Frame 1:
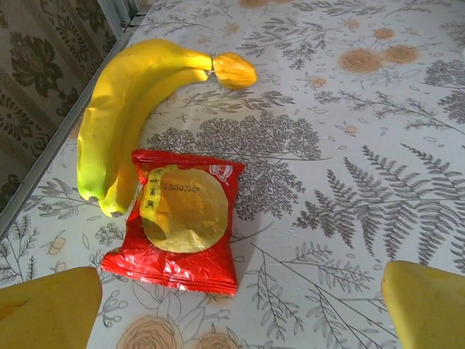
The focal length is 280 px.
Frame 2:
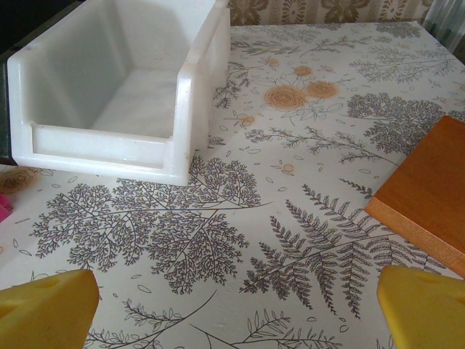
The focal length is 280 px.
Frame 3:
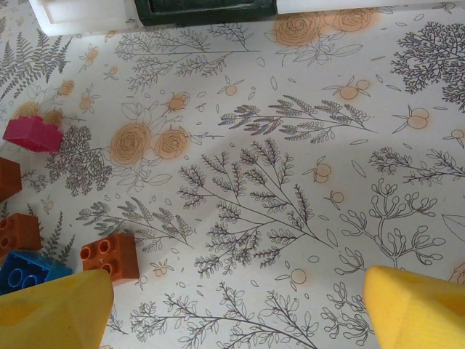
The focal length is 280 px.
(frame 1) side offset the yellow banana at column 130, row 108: Left by 0.085 meters.
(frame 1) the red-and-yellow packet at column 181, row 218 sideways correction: Left by 0.035 meters.
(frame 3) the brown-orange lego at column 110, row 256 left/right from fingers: Left by 0.085 meters.
